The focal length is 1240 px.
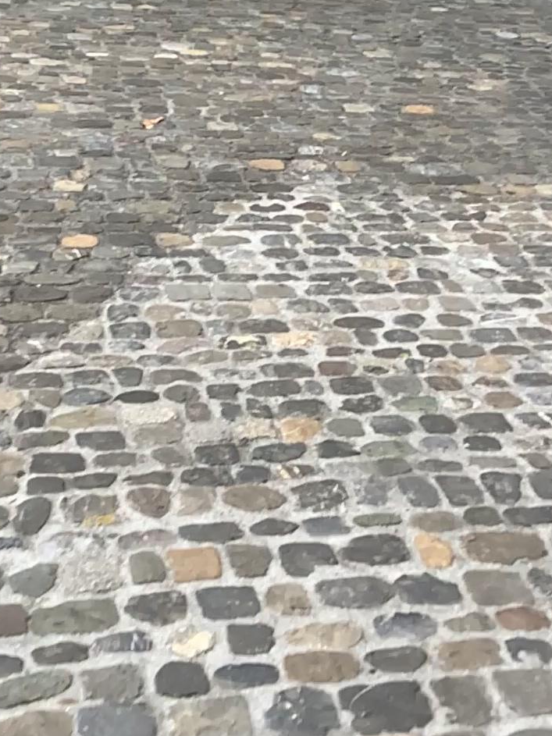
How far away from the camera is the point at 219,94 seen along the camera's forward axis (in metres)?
4.58

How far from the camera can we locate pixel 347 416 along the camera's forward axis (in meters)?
2.57

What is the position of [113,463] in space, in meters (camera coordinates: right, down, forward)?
(-0.30, 0.18, 2.35)

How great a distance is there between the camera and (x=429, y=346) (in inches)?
114

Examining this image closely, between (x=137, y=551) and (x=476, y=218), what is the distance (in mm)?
1914

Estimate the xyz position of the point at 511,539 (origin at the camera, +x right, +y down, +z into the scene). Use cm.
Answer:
(42, 30, 224)

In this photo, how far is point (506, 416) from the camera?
263 centimetres

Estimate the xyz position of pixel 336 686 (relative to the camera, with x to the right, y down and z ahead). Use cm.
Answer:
(9, 47, 187)

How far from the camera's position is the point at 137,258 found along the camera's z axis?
3188 mm

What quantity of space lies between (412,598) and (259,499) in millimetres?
357

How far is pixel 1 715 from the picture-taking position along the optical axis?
1.77 m

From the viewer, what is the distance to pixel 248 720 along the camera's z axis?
1797 millimetres

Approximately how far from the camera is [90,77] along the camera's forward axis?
4658 millimetres

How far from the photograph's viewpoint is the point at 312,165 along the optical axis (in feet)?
13.0
